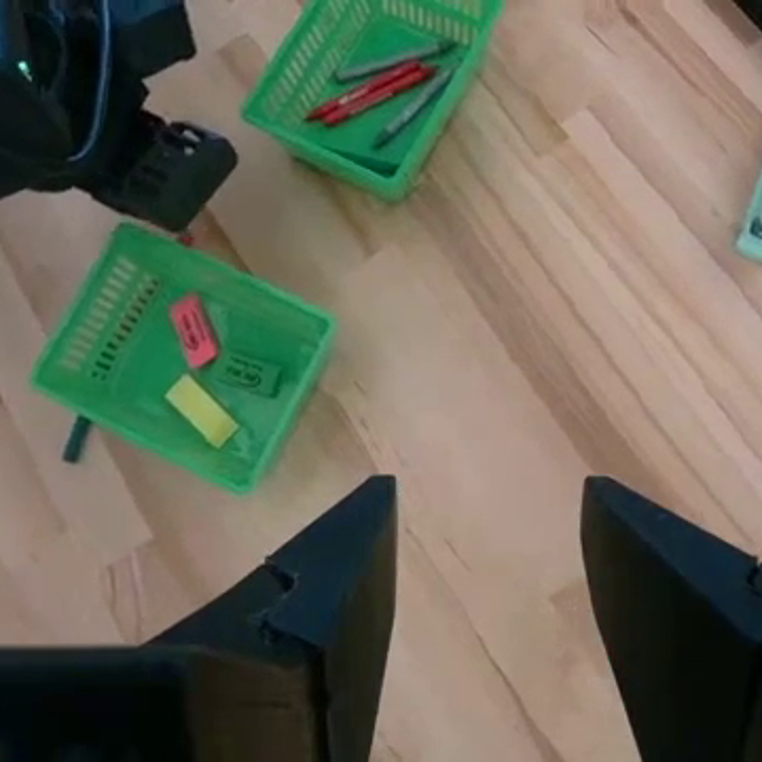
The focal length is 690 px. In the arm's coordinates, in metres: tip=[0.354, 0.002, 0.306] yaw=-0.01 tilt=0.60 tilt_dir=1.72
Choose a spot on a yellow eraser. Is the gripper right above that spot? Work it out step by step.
Yellow eraser: pixel (202, 413)
Going straight down, the gripper lands at: (503, 538)
Error right in the picture ≈ -0.189 m
Error up in the picture ≈ 0.075 m
Picture right, in the arm's axes = (cos(yaw), sin(yaw)) = (cos(-0.01), sin(-0.01)) = (1.000, -0.010)
Picture up, in the arm's axes = (-sin(yaw), cos(yaw)) = (0.010, 1.000)
Move = error right · picture right + error up · picture up = -0.189 · (1.000, -0.010) + 0.075 · (0.010, 1.000) = (-0.188, 0.077) m
Target = tip + move = (0.354, 0.002) + (-0.188, 0.077) = (0.166, 0.079) m
Distance to move = √((-0.188)² + 0.077²) = 0.203 m
Lined up (within 0.02 m)? 0.203 ≥ 0.02, so no
